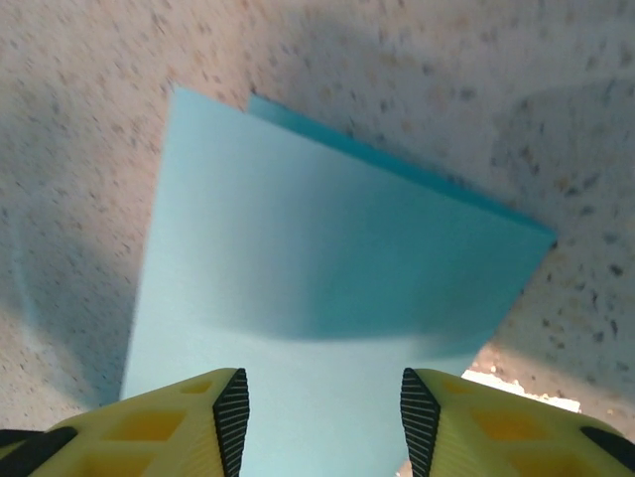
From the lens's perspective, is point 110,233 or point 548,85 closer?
point 548,85

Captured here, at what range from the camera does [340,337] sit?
0.109 m

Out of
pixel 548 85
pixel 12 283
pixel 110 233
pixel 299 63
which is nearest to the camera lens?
pixel 548 85

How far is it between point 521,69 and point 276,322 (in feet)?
0.289

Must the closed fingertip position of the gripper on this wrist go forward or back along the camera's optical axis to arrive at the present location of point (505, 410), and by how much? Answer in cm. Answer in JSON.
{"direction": "back", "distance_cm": 2.4}

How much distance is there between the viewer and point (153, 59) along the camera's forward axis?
0.140 m

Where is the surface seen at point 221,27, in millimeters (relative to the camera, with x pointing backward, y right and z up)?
(-123, -31, 68)

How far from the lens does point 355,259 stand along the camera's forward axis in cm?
9.9

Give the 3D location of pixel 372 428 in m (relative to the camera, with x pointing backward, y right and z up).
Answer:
(-0.120, 0.017, -0.058)

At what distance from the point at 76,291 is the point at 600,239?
0.726ft

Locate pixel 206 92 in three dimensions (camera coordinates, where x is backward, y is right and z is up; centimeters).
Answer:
(-13.1, -3.8, 5.1)

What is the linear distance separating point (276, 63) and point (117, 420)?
0.101 metres

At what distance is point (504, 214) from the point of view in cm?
9.4

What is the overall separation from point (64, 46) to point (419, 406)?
0.192m

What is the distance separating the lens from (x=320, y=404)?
0.121 meters

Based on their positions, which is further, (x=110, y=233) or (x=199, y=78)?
(x=110, y=233)

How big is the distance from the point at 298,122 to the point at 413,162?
3.7 cm

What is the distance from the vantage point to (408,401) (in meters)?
0.087

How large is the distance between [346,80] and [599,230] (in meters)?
0.072

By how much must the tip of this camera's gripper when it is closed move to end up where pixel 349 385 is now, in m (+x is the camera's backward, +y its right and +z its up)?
(-0.022, 0.008, -0.008)

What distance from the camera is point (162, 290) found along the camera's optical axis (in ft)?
0.359

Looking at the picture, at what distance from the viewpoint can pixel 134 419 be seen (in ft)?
0.226

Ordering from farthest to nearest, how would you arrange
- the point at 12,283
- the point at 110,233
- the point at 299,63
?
the point at 12,283, the point at 110,233, the point at 299,63

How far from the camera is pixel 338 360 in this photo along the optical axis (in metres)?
0.112

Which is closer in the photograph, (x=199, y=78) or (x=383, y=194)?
(x=383, y=194)

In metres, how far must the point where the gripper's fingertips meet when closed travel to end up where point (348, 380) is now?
0.023

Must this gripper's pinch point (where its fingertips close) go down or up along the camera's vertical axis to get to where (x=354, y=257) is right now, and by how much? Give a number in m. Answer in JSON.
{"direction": "up", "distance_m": 0.031}
